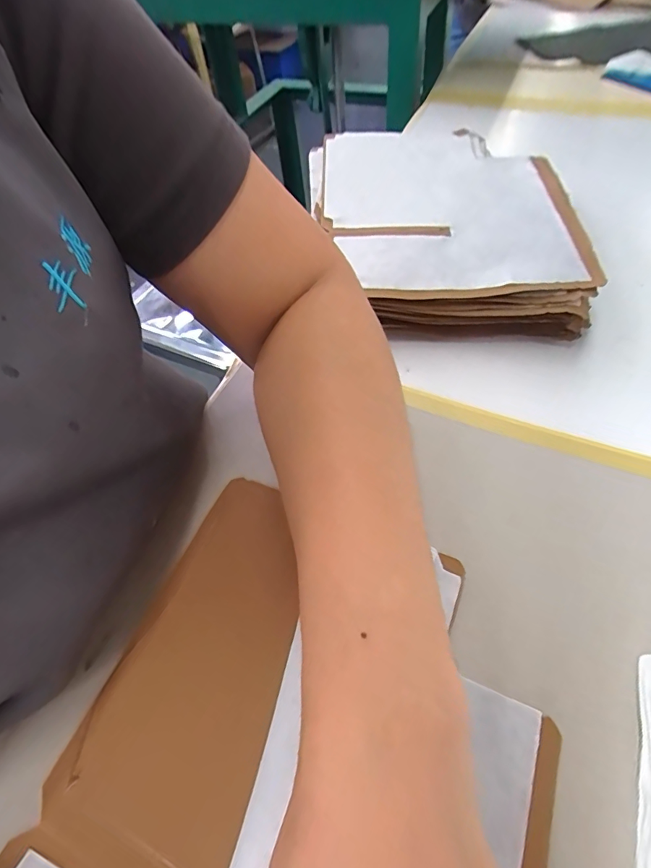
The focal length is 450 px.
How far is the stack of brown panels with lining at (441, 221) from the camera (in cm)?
38.1
